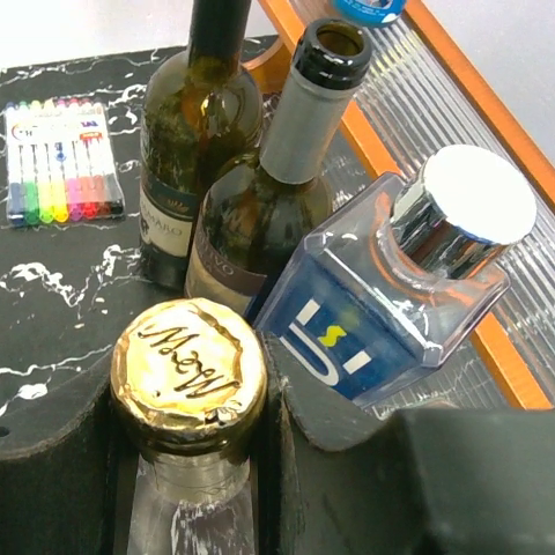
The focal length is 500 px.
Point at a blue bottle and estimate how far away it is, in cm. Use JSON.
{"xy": [391, 282], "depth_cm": 15.6}
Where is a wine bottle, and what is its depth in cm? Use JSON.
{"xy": [204, 109], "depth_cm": 27.1}
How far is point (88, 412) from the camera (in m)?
0.08
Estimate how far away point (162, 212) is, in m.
0.34
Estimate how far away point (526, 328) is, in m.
0.42
